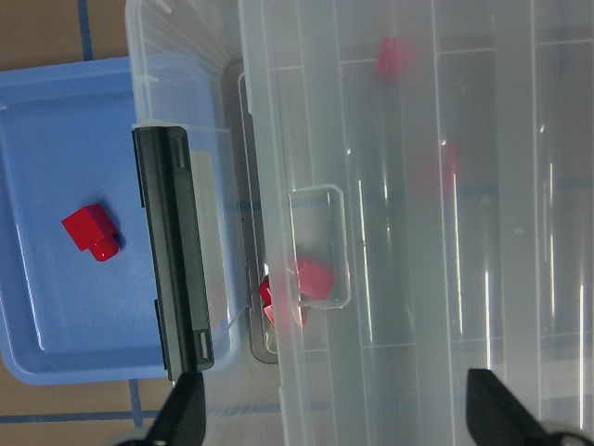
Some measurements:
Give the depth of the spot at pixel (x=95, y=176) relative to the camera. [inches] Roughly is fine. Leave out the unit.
18
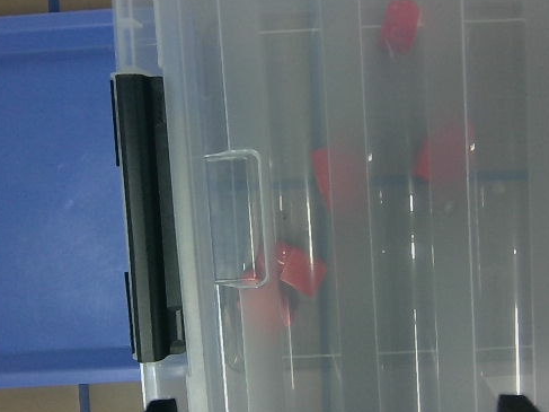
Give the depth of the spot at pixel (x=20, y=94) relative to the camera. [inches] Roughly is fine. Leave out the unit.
19
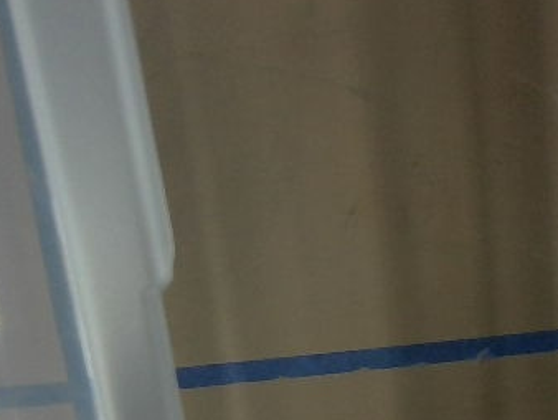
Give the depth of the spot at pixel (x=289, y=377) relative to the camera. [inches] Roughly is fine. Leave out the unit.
13
